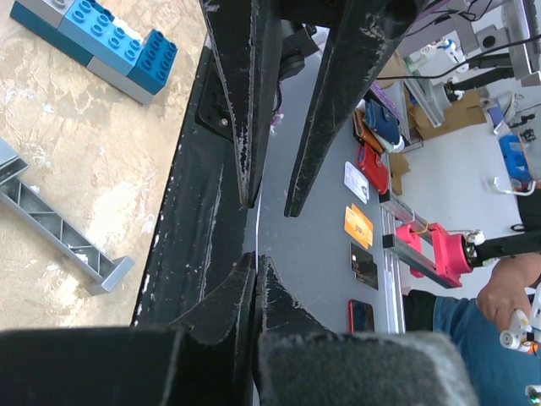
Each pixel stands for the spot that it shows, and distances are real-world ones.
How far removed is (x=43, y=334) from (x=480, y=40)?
0.893 m

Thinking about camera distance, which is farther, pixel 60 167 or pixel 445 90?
pixel 445 90

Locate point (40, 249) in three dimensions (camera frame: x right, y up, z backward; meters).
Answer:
(-0.183, -0.034, -0.253)

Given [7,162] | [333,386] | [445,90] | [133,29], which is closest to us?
[333,386]

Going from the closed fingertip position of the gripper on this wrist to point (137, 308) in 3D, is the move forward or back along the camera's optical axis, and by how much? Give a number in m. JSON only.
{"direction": "forward", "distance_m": 0.149}

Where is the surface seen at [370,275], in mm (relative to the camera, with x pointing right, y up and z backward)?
(185, -135, -641)

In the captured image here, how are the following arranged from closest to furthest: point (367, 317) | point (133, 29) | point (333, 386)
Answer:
point (333, 386) < point (133, 29) < point (367, 317)

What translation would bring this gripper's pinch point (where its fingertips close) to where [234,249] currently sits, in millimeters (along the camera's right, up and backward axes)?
(-41, -27, -248)

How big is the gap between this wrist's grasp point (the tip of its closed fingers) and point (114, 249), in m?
0.204

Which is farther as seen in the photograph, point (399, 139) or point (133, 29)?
point (399, 139)

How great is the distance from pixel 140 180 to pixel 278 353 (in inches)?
13.23

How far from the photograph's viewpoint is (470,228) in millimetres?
2440

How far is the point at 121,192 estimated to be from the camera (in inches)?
12.45

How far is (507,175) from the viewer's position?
241.9 cm

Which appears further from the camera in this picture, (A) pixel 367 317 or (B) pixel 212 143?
(A) pixel 367 317

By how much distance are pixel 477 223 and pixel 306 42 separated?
100.33 inches

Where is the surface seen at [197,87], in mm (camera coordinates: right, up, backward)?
(-102, 154, -428)

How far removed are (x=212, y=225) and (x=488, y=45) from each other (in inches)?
28.37

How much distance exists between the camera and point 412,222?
2.809 feet

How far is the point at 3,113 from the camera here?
0.259 metres

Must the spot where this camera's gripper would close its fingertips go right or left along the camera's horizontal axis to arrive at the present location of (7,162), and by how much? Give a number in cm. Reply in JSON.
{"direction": "left", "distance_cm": 17.8}

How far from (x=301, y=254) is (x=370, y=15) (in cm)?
43.0

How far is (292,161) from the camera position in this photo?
1.774ft

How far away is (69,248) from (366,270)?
513mm

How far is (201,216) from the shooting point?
1.235ft

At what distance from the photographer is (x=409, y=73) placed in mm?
1351

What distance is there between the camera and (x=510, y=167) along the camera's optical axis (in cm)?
244.7
